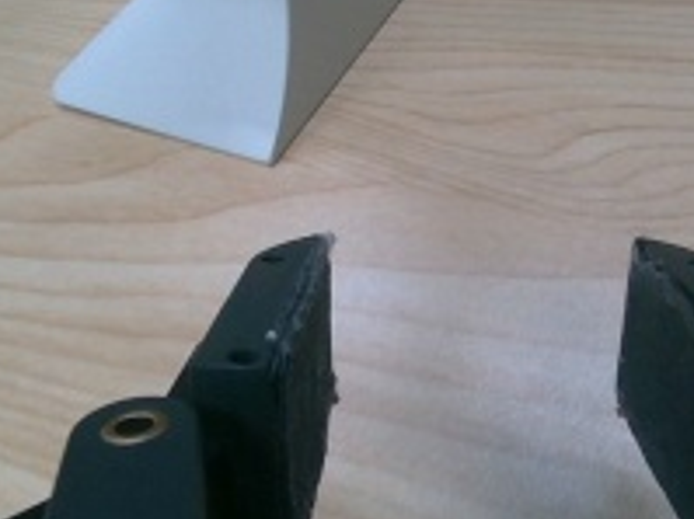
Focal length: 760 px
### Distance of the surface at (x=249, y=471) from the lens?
7.7 cm

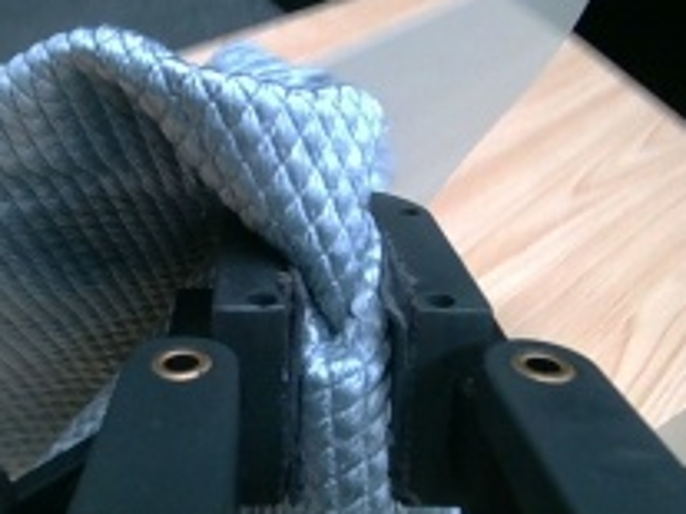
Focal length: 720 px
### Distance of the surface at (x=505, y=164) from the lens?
38.8 cm

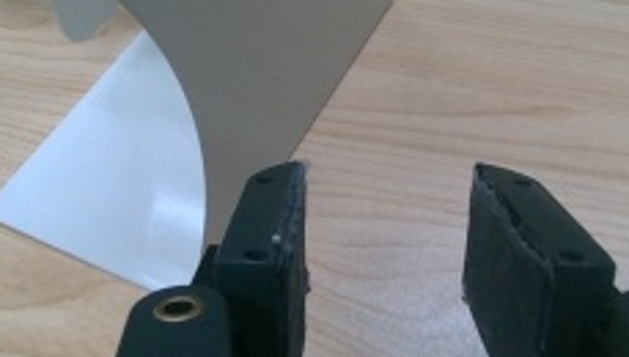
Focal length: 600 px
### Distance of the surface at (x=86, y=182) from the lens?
19.9 cm

